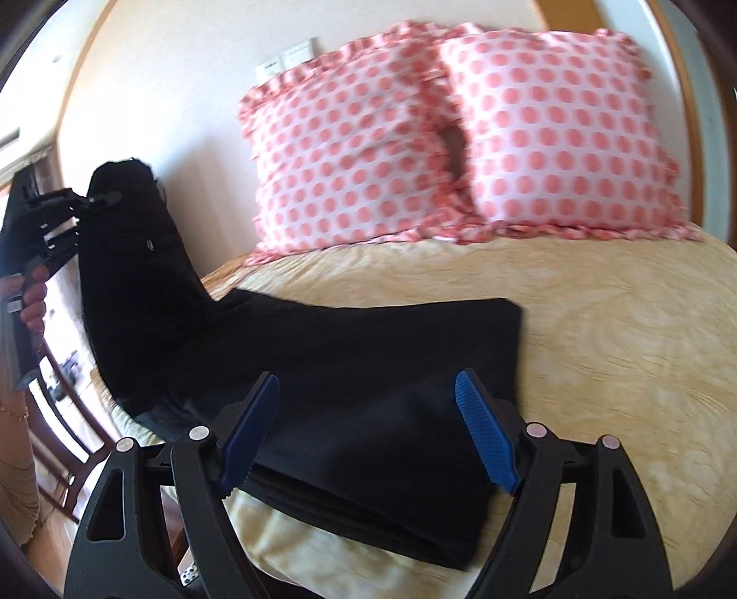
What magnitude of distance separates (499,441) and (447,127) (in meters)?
0.547

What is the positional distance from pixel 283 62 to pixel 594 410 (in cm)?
81.8

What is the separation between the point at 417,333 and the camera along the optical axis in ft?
0.770

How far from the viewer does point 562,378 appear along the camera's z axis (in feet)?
0.518

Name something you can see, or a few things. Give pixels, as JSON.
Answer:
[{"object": "yellow bedspread", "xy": [622, 350]}]

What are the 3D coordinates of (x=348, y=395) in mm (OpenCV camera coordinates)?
(-14, 67, 192)

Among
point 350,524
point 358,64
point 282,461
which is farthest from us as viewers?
point 358,64

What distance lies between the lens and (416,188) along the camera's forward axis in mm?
446

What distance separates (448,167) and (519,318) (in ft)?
1.203

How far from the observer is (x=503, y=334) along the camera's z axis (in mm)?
206

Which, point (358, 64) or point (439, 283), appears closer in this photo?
point (439, 283)

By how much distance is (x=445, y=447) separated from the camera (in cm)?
13.7

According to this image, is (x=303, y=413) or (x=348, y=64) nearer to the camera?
(x=303, y=413)

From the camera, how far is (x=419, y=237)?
0.446 metres

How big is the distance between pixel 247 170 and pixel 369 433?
0.772 meters

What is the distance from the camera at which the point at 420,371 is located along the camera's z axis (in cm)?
19.6

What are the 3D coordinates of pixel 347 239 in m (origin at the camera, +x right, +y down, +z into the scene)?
(-0.040, -0.113, 0.516)

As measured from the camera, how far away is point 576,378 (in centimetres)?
15.3
